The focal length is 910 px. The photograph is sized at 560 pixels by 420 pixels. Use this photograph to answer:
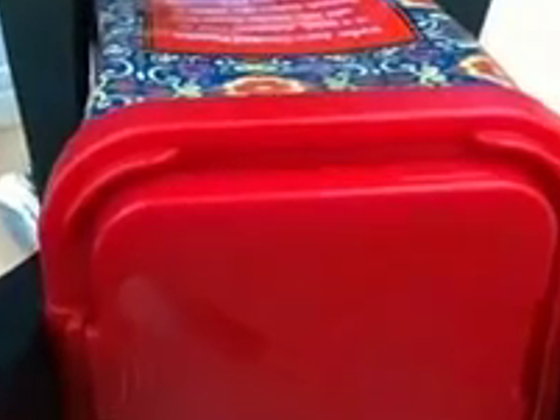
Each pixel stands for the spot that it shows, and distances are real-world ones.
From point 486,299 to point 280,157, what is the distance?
0.85 inches

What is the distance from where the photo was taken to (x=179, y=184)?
70 millimetres

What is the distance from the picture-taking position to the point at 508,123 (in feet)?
0.239

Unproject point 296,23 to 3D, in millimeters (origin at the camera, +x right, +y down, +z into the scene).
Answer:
(2, -20, 95)

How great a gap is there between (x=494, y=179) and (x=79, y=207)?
0.107 ft

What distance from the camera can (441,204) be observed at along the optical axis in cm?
7.3

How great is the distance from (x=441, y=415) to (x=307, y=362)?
14mm

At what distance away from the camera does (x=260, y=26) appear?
3.71 inches

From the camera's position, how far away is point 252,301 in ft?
0.243

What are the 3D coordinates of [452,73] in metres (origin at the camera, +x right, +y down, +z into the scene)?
(0.015, -0.012, 0.082)

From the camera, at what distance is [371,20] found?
0.094 meters

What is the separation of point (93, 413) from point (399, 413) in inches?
1.05

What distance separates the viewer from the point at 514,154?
0.240 feet

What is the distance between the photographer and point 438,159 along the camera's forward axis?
7.4cm

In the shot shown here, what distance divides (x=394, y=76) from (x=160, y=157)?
0.024 m

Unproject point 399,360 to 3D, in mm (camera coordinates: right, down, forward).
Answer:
(10, 13, 79)

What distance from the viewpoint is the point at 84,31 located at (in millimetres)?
124

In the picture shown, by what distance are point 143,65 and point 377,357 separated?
3.5 centimetres
